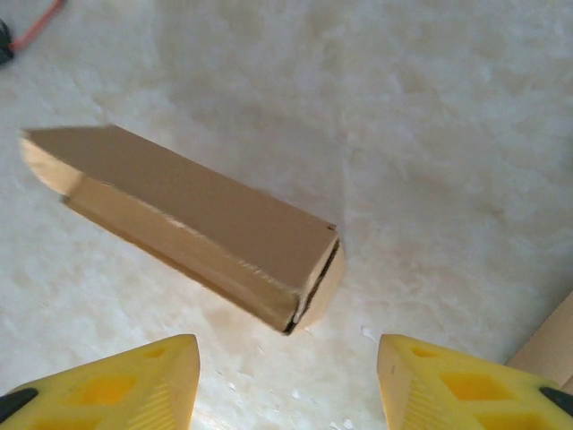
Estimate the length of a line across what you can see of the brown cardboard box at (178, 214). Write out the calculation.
Actual size ≈ 5.4 cm
Edge pixels: (157, 257), (202, 167)
Apparent size = √((202 − 157)² + (257 − 167)²) = 101 px
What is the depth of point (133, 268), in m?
0.34
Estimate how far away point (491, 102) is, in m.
0.33
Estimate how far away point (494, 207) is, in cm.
30.5
